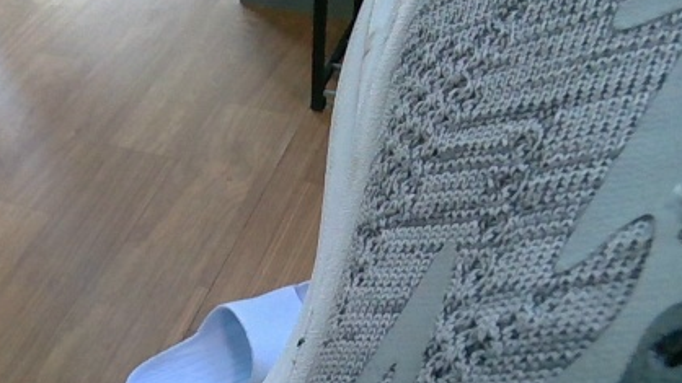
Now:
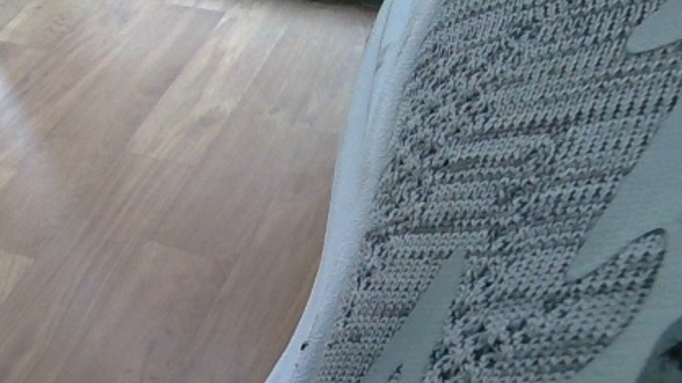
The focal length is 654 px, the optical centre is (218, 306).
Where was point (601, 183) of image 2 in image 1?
moved
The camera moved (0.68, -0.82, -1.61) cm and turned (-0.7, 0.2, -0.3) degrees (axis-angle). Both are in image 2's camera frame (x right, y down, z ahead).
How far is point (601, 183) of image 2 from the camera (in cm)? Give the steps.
In image 1: it moved, so can't triangulate
Depth ~ 7.6 cm
